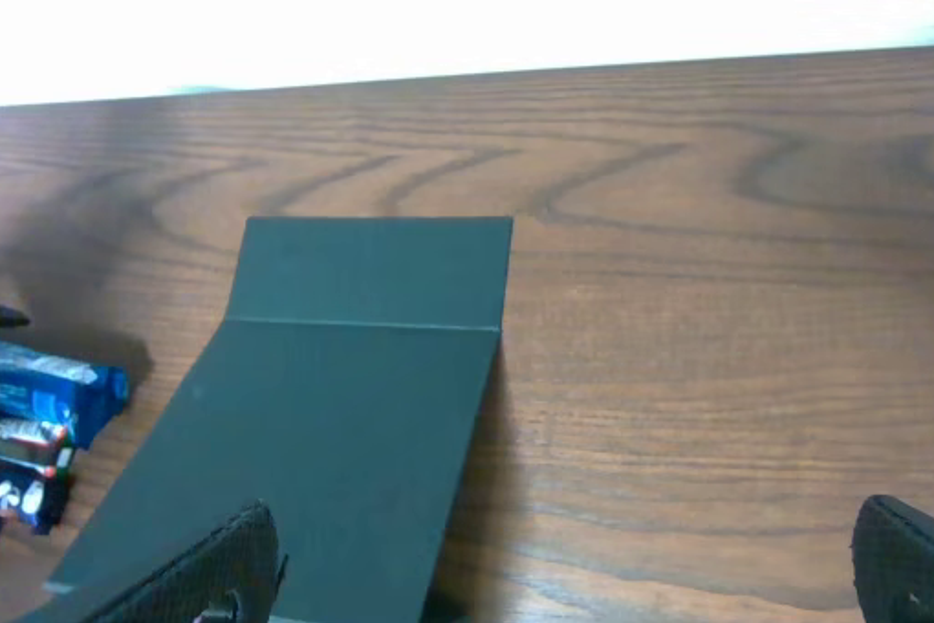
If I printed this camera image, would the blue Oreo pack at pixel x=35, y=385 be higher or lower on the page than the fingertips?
higher

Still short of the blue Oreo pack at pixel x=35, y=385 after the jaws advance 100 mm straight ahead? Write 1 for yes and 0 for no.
1

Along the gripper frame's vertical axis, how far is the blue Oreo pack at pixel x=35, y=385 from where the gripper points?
119 mm down

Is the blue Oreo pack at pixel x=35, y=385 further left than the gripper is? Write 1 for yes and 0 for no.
1

